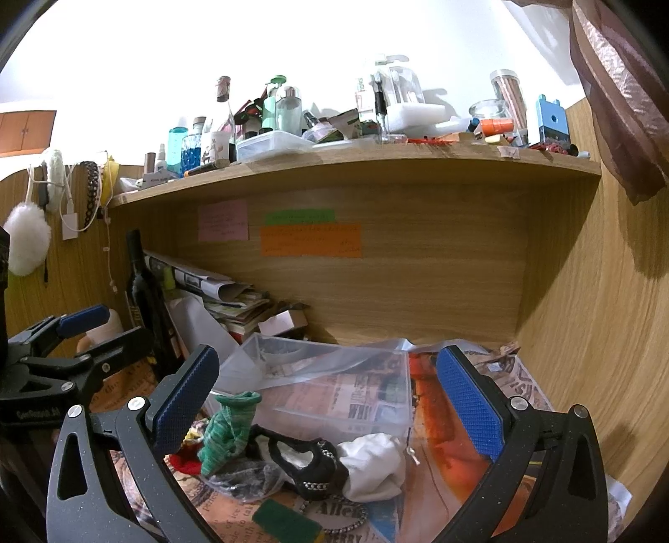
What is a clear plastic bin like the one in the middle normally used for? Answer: Storing and holding things
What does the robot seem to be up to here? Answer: Probably sorting or picking up small cloth items
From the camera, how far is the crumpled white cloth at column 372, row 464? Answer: 188 millimetres
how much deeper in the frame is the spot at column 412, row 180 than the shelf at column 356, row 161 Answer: 137 millimetres
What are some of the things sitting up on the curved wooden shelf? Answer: Bottles, jars, a plastic tub and small odds and ends
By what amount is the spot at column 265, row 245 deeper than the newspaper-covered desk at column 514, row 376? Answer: 157 millimetres
